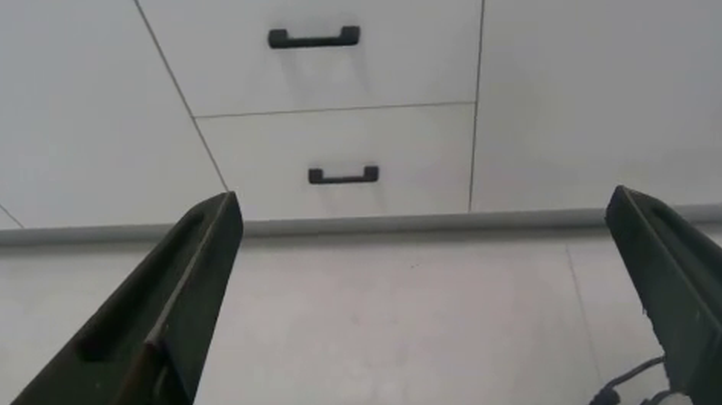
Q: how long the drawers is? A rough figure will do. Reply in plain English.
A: About 37 cm, I think.
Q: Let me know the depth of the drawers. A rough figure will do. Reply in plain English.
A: 71 cm from the camera.
